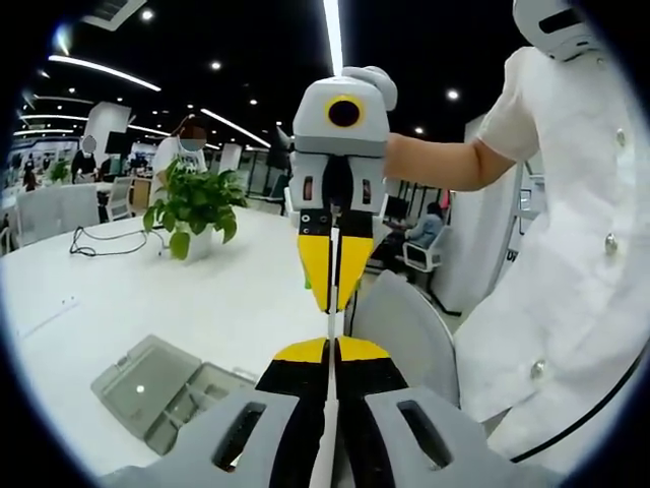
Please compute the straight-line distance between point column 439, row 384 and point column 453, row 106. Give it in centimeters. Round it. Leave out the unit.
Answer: 356
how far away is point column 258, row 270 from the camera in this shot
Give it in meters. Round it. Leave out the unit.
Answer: 0.67
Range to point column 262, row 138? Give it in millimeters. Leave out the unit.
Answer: 4618
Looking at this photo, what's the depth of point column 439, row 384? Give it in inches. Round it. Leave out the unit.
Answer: 7
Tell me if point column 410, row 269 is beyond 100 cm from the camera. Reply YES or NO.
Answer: YES.
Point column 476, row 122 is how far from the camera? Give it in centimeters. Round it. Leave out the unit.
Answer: 225
